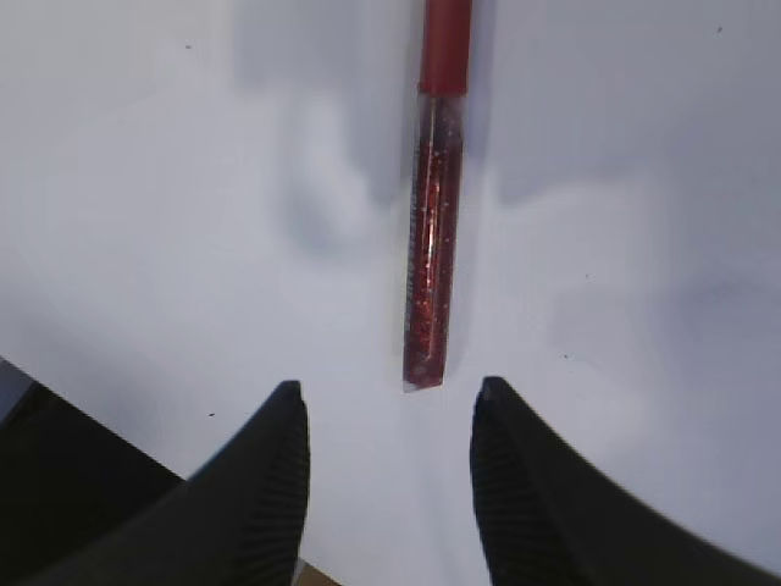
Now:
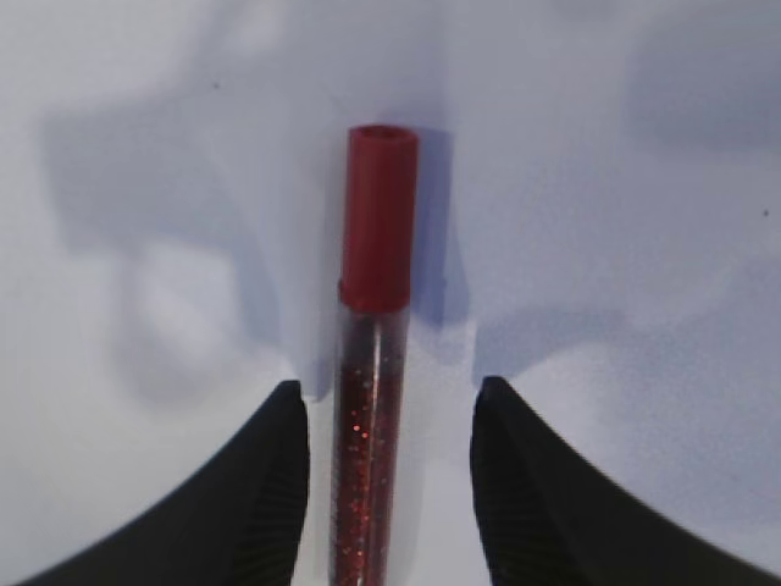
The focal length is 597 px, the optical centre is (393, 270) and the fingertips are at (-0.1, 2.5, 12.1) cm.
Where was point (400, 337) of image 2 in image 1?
[460, 121]
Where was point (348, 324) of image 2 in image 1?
[425, 106]
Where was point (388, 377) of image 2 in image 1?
[452, 151]
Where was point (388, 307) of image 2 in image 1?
[453, 91]
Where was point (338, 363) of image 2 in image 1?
[416, 141]
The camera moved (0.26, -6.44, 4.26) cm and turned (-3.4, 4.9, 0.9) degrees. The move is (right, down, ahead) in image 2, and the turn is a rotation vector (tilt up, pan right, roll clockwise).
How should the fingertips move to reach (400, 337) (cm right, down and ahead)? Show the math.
Same point in image 1: (460, 121)
Lens distortion: small
With the camera's turn undone = (460, 121) rotated by (3.4, -4.9, -0.9) degrees = (407, 83)
Parallax in y = 83 − 337 = -254 px
Pixels from centre = 83 − 270 = -187 px
Depth = (focal length × move down − pixels from centre × move ahead) ÷ parallax = (597 × (-6.44) − (-187) × 4.26) ÷ (-254) = (-3844.68 − (-796.62)) ÷ (-254) = -3048.06 ÷ (-254) = 12.0 cm
Right of the camera = (x − centre x) × depth ÷ focal length = (400 − 393) × 12.0 ÷ 597 = 0.1 cm
Down from the camera = (y − centre y) × depth ÷ focal length = (337 − 270) × 12.0 ÷ 597 = 1.3 cm
Offset = (right, down, depth) − fingertips = (0.1, 1.3, 12.0) − (-0.1, 2.5, 12.1) = (0.2, -1.2, -0.1) cm
Would the fingertips close on that exact spot? maybe
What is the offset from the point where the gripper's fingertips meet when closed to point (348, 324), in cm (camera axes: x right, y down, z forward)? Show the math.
Same point in image 1: (425, 106)
Lens distortion: small
With the camera's turn undone = (425, 106) rotated by (3.4, -4.9, -0.9) degrees = (371, 67)
Parallax in y = 67 − 324 = -257 px
Pixels from centre = 67 − 270 = -203 px
Depth = (focal length × move down − pixels from centre × move ahead) ÷ parallax = (597 × (-6.44) − (-203) × 4.26) ÷ (-257) = (-3844.68 − (-864.78)) ÷ (-257) = -2979.9 ÷ (-257) = 11.6 cm
Right of the camera = (x − centre x) × depth ÷ focal length = (348 − 393) × 11.6 ÷ 597 = -0.9 cm
Down from the camera = (y − centre y) × depth ÷ focal length = (324 − 270) × 11.6 ÷ 597 = 1.0 cm
Offset = (right, down, depth) − fingertips = (-0.9, 1.0, 11.6) − (-0.1, 2.5, 12.1) = (-0.8, -1.5, -0.5) cm
Would the fingertips close on that exact spot? maybe
